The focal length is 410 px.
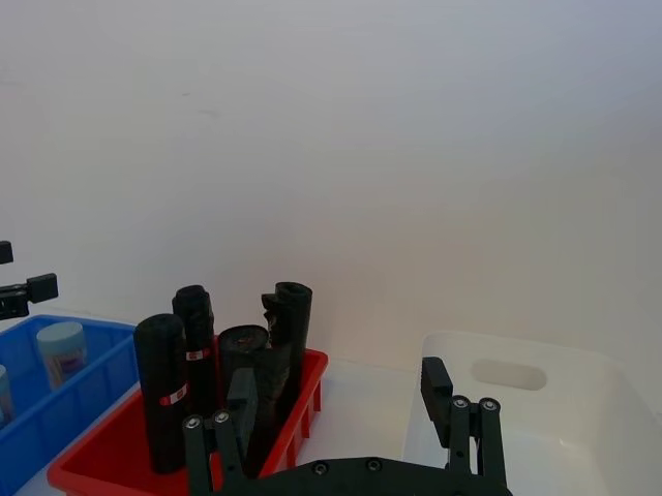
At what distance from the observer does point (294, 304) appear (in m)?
0.442

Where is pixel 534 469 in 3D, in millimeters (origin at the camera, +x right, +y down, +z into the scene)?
(213, 230, 419)

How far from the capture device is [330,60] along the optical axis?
1.613ft

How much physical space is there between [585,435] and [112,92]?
74.8cm

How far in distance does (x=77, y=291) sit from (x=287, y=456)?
0.544 m

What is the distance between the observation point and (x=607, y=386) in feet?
1.350

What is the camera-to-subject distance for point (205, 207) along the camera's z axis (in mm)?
605

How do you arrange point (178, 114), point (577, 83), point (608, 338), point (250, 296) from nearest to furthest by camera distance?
point (577, 83) → point (608, 338) → point (178, 114) → point (250, 296)

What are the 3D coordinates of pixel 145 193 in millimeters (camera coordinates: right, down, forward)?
(-285, -85, 627)

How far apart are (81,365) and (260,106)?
407 mm

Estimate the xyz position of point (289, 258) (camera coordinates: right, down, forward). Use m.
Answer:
(-0.058, 0.015, 0.590)

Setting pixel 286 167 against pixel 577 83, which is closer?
pixel 577 83

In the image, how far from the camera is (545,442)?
44.9cm

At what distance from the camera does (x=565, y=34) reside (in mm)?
413

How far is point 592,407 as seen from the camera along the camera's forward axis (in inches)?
16.77

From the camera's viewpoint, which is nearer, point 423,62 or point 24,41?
point 423,62

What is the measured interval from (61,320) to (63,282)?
0.202 metres

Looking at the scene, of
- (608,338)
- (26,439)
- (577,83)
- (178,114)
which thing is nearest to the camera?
(26,439)

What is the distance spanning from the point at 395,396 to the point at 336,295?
0.158 metres

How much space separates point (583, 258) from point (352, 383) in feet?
1.086

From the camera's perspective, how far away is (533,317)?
51.1 cm

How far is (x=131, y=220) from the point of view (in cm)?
64.9

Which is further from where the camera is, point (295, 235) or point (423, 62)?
point (295, 235)
